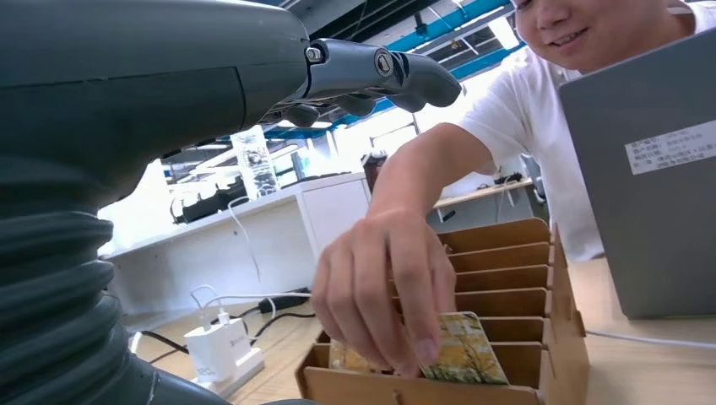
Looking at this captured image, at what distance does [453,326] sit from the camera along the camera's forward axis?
0.672 feet

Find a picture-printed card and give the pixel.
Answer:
[463,350]

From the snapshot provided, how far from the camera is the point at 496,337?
0.834 ft
